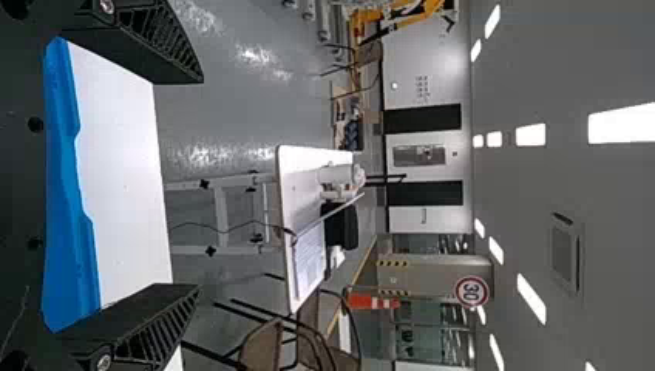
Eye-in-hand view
For grasp planning: is the width of the round red-rimmed sign more than 800 mm? Return a boolean.
False
Keeping the orange cone where it is, which way must the round red-rimmed sign be moved to reach it, right or left?
Left
